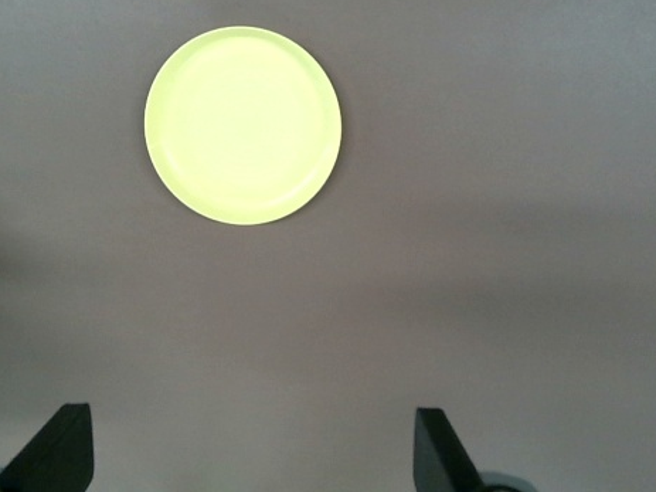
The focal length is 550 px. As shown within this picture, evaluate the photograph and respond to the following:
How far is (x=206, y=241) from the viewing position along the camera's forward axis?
1.786ft

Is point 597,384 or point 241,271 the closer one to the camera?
point 241,271

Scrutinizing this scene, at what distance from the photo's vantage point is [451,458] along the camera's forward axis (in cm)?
12.4

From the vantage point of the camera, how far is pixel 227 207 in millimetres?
532

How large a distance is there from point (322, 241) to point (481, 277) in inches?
6.46

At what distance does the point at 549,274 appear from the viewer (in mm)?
565

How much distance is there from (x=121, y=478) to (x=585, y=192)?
0.578m

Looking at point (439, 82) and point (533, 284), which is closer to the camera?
point (439, 82)

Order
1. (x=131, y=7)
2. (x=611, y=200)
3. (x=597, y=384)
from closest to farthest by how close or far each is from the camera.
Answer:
(x=131, y=7), (x=611, y=200), (x=597, y=384)

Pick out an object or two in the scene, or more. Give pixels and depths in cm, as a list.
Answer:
- yellow plate [245,125]: 51.4 cm

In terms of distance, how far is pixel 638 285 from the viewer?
1.873ft

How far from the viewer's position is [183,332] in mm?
567

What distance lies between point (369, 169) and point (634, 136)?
0.254m

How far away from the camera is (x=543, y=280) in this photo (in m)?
0.566

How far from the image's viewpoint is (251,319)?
566mm

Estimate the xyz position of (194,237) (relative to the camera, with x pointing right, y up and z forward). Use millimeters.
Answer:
(-134, 9, 543)

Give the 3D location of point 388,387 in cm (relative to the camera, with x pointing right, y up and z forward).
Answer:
(6.3, -14.9, 58.9)

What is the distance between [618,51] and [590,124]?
0.226ft
